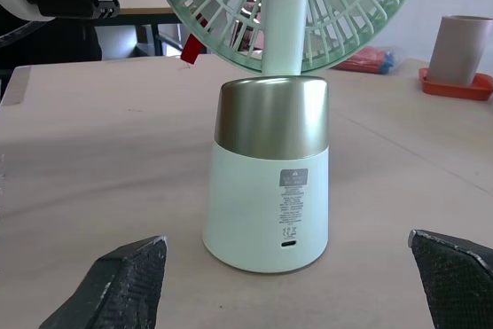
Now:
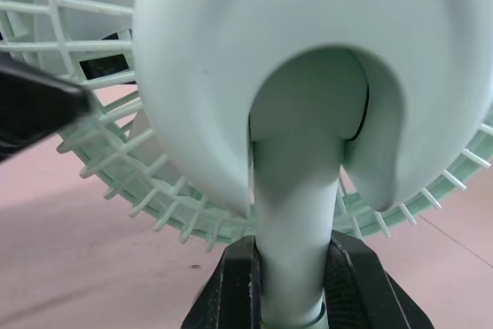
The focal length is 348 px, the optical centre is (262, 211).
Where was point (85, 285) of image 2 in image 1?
[134, 165]
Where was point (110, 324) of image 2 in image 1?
[154, 184]
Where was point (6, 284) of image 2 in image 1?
[74, 162]
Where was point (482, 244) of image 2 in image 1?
[450, 160]
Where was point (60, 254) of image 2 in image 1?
[114, 150]
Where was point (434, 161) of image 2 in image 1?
out of view
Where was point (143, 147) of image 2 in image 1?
out of view
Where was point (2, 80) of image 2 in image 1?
out of view
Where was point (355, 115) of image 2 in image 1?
out of view
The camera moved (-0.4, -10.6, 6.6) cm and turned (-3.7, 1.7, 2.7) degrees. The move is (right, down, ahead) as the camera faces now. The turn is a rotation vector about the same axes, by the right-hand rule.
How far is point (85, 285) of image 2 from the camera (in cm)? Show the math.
In image 1: (134, 165)
Lens distortion: small
With the camera's turn undone = (134, 165) rotated by (3.7, -1.7, -2.7) degrees = (118, 148)
Disparity in y = 148 - 285 = -137 px
Pixels from centre = 148 - 211 = -63 px
Depth = (focal length × move down - pixels from centre × move ahead) / disparity = (348 × (-10.6) - (-63) × 6.6) / (-137) = (-3688.8 - (-415.8)) / (-137) = -3273 / (-137) = 23.9 cm
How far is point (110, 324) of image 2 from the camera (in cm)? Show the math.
In image 1: (154, 184)
Lens distortion: small
With the camera's turn undone = (154, 184) rotated by (3.7, -1.7, -2.7) degrees = (140, 166)
Disparity in y = 166 - 324 = -158 px
Pixels from centre = 166 - 211 = -45 px
Depth = (focal length × move down - pixels from centre × move ahead) / disparity = (348 × (-10.6) - (-45) × 6.6) / (-158) = (-3688.8 - (-297)) / (-158) = -3391.8 / (-158) = 21.5 cm
